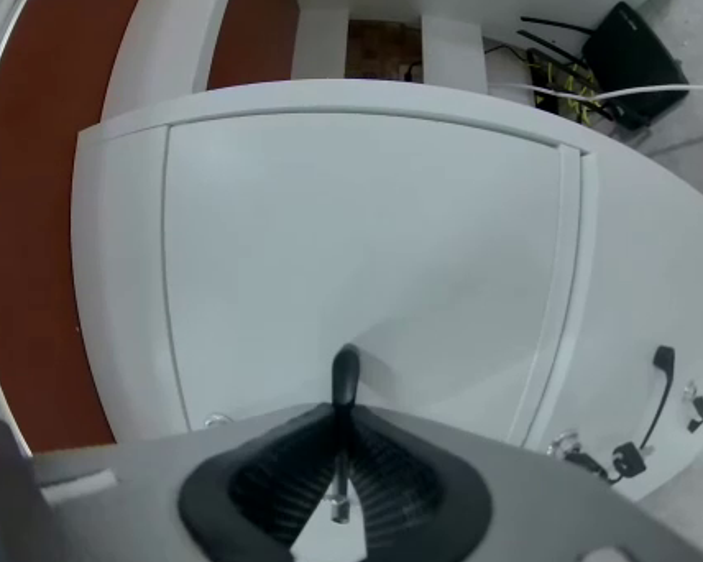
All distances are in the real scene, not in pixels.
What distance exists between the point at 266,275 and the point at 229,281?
0.060 ft

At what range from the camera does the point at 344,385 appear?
0.101 m

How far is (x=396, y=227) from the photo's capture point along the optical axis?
8.9 centimetres

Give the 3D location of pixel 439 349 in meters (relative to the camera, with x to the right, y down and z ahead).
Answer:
(0.035, 0.027, 0.094)

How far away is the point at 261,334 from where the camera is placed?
10.1cm

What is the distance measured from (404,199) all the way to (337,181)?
0.026m

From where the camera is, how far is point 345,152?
0.283 ft

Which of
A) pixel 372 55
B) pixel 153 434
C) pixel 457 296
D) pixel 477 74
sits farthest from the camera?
pixel 372 55

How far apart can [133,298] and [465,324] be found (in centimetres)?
15.7

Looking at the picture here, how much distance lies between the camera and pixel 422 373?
0.317ft

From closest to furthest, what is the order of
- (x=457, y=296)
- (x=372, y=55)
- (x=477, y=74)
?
1. (x=457, y=296)
2. (x=477, y=74)
3. (x=372, y=55)

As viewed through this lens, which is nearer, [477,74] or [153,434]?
[153,434]

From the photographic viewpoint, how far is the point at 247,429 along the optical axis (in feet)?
0.247

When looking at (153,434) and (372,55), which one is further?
(372,55)

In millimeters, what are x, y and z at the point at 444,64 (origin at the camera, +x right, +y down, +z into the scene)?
(212, -489, 442)

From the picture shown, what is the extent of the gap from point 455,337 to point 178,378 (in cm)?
13.6

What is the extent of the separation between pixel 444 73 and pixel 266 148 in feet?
1.960

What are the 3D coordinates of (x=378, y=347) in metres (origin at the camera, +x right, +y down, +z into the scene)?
(0.011, 0.026, 0.097)

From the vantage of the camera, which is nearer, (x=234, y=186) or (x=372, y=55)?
(x=234, y=186)

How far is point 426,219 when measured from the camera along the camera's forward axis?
3.43 inches

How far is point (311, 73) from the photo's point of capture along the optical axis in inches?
17.53

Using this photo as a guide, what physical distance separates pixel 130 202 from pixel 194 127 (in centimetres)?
5.0

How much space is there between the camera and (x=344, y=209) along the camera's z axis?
90mm
